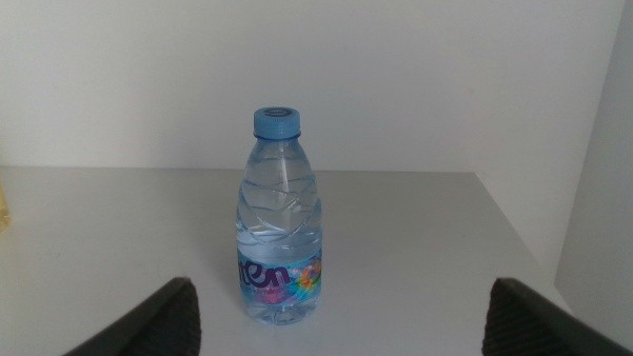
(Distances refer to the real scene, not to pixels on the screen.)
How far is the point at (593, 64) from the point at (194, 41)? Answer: ~19.5 inches.
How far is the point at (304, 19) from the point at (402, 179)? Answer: ~9.5 inches.
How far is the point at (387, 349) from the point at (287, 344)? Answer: ~3.0 inches.
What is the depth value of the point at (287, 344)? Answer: ~14.1 inches.
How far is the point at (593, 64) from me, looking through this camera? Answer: ~23.5 inches.
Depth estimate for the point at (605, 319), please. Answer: ~24.0 inches.
